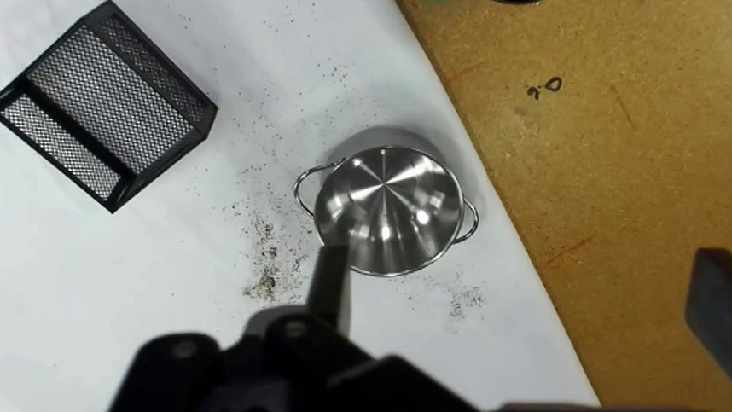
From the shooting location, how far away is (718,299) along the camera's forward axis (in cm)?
14.1

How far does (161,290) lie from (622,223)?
44.0cm

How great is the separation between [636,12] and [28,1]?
0.462 meters

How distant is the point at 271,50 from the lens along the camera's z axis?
49.1 cm

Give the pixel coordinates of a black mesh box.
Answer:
(108, 105)

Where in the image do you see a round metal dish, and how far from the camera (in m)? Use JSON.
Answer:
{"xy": [390, 211], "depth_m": 0.531}

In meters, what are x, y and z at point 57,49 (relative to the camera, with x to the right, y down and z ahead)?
(-0.230, -0.117, 0.483)

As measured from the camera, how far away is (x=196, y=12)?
0.476m

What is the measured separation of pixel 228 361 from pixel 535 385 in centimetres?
63.2

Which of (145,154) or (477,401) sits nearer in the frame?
(145,154)

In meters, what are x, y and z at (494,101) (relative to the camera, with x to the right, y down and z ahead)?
(0.109, -0.089, 0.521)

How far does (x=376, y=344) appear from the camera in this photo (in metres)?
0.642

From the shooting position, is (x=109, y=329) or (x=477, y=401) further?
(x=477, y=401)

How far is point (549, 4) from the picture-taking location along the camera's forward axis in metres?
0.483

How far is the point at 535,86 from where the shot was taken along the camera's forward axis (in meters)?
0.517

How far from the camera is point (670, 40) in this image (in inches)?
19.78

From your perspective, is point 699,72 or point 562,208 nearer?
point 699,72

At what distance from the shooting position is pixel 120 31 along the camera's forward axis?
478 millimetres

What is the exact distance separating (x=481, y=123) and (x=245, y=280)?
0.261m
